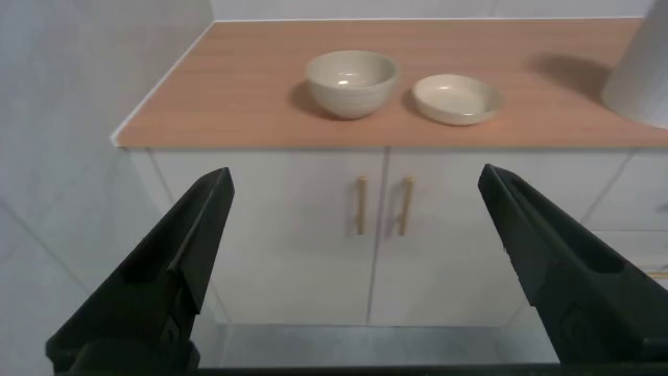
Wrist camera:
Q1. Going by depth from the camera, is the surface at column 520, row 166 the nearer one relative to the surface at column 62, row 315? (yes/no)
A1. No.

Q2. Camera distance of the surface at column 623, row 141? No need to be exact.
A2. Approximately 504 mm.

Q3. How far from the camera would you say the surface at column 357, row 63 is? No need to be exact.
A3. Approximately 566 mm.

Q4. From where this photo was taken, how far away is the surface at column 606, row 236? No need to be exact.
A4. Approximately 683 mm.

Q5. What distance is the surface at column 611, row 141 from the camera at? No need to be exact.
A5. Approximately 503 mm.

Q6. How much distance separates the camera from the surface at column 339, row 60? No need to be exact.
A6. Approximately 562 mm.

